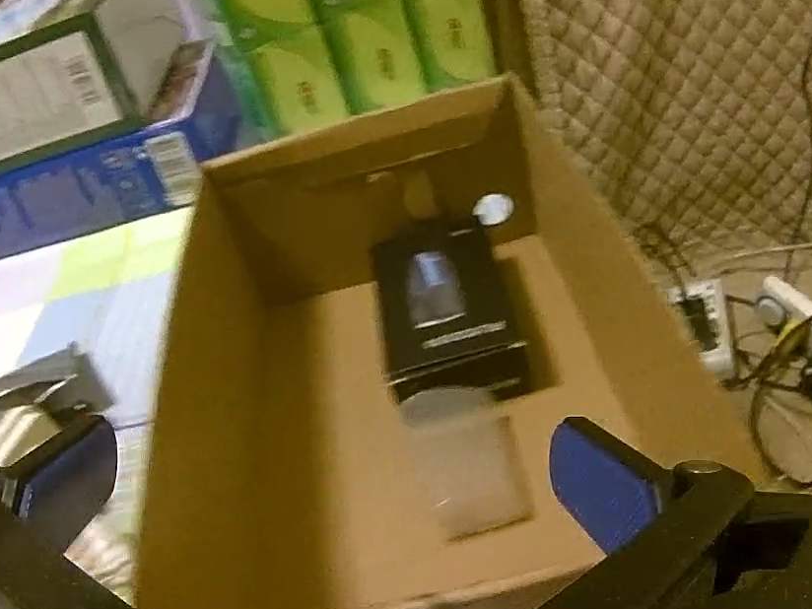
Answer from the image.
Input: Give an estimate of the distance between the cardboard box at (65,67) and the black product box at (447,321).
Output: Around 42.3 cm
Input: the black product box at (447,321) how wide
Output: Around 7.8 cm
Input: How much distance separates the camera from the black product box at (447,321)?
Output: Around 42.0 cm
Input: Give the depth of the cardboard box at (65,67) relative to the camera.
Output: Around 62.4 cm
